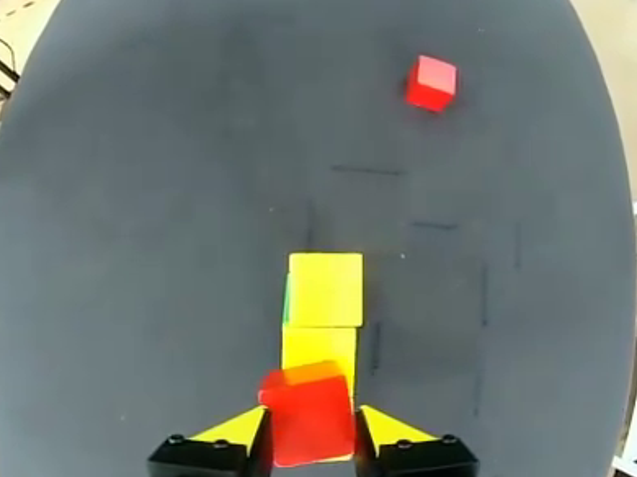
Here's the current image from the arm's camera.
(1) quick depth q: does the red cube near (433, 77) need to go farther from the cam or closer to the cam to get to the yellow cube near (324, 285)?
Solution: closer
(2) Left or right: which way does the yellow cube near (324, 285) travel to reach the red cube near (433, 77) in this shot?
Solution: right
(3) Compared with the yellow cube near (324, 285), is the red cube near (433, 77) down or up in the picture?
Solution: up
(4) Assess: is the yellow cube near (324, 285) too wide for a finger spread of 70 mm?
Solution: nope
